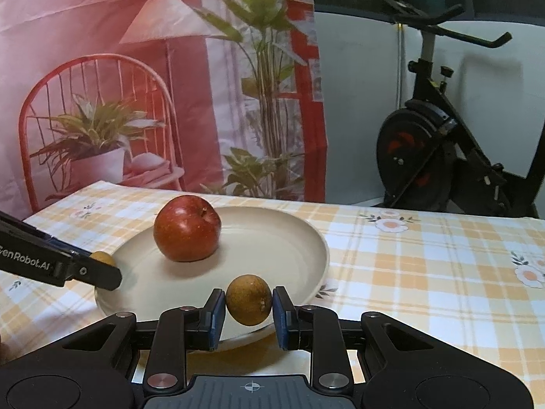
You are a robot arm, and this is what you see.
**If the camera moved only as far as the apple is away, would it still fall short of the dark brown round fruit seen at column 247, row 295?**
no

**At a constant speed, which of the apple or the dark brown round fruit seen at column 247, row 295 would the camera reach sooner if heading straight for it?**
the dark brown round fruit

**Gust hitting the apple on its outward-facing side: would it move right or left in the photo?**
right

